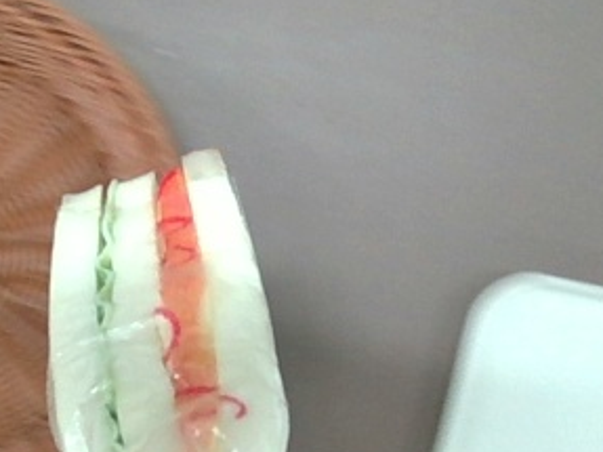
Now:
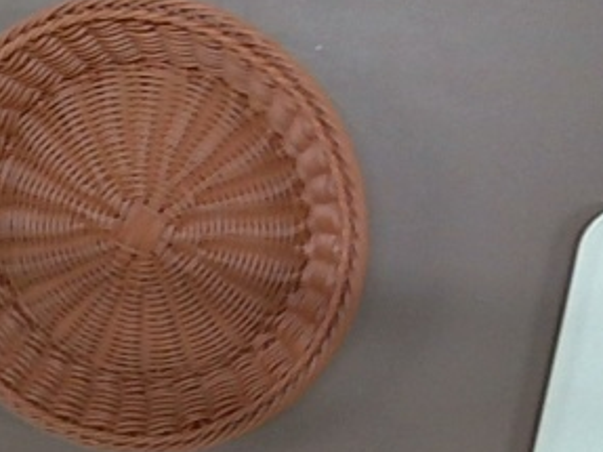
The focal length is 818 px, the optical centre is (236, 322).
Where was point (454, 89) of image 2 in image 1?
[329, 117]
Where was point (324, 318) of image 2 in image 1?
hidden
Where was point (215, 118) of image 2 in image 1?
[33, 127]
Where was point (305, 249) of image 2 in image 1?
hidden
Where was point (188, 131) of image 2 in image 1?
out of view
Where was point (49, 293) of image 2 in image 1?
out of view
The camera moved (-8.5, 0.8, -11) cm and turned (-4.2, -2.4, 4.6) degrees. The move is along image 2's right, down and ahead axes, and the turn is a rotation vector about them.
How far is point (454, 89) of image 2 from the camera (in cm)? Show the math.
In image 1: (329, 117)
Lens distortion: small
With the camera's turn undone = (329, 117) rotated by (4.2, 2.4, -4.6) degrees = (347, 42)
Shift in x = 347 - 454 = -107 px
Pixels from centre = 347 - 236 = 111 px
Depth = (focal length * move right - pixels from centre * move ahead) / shift = (818 * (-8.5) - 111 * (-11)) / (-107) = (-6953 - (-1221)) / (-107) = -5732 / (-107) = 53.6 cm
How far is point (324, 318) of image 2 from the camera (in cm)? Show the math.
In image 1: hidden, so can't triangulate
Estimated depth ≈ 52.3 cm
